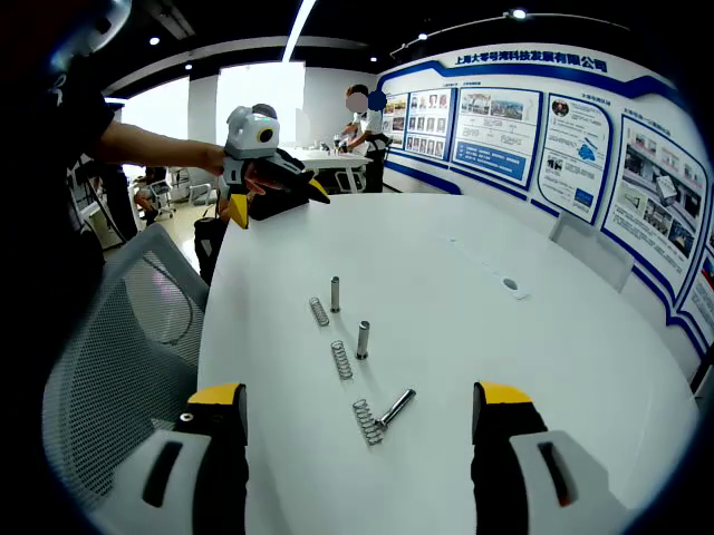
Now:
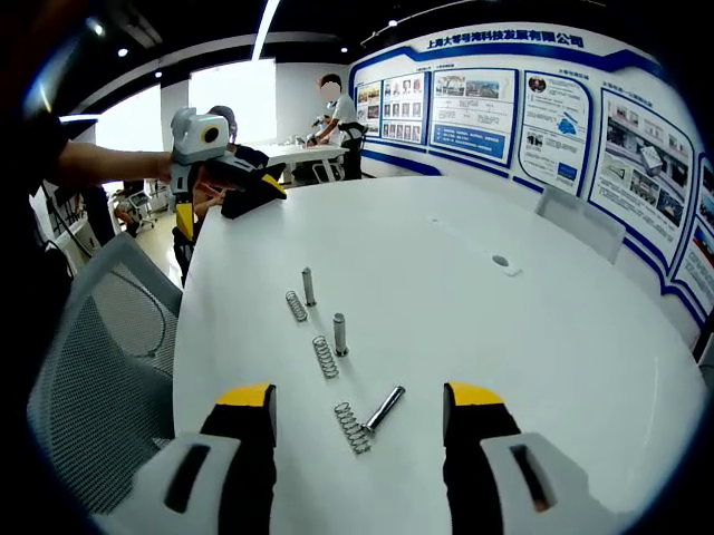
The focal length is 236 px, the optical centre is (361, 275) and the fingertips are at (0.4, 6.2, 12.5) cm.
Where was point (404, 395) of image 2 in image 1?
[415, 397]
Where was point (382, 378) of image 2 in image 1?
[395, 381]
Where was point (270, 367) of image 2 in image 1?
[289, 366]
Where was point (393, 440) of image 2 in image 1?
[403, 436]
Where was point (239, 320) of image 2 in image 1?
[265, 319]
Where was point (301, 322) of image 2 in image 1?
[323, 327]
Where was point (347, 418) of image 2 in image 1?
[363, 413]
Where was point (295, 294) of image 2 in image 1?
[318, 300]
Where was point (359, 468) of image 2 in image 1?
[371, 458]
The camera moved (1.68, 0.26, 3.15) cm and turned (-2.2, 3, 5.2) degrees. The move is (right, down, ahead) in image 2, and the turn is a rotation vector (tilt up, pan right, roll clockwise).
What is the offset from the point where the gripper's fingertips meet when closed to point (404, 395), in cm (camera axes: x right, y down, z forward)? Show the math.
Same point in image 1: (415, 397)
Lens distortion: too large to triangulate
Depth by eye ≈ 21.4 cm
Right of the camera ≈ 4.4 cm
Down from the camera ≈ 12.1 cm
Offset = (right, down, depth) - fingertips = (4.4, 12.1, 21.4) - (0.4, 6.2, 12.5) = (4.0, 5.9, 8.9) cm
Between the fingers? no
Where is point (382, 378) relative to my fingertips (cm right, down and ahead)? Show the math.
Same point in image 1: (395, 381)
Lens distortion: too large to triangulate
Depth by eye ≈ 23.0 cm
Right of the camera ≈ 2.2 cm
Down from the camera ≈ 10.8 cm
Offset = (right, down, depth) - fingertips = (2.2, 10.8, 23.0) - (0.4, 6.2, 12.5) = (1.8, 4.6, 10.5) cm
Between the fingers? no
